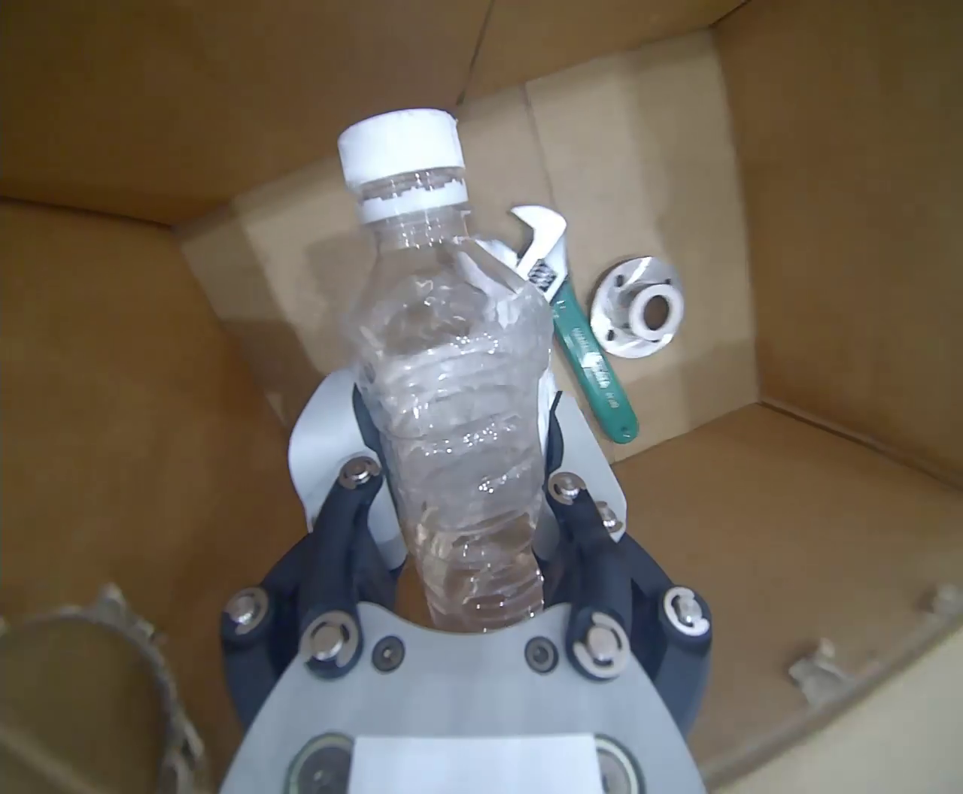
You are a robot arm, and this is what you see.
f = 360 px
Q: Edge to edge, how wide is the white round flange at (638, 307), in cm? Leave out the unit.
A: 5.2
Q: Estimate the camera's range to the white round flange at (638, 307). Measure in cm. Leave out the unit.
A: 19.3
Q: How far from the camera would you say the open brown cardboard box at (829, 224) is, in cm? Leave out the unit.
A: 15.8
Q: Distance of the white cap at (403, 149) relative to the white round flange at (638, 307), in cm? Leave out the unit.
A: 15.6
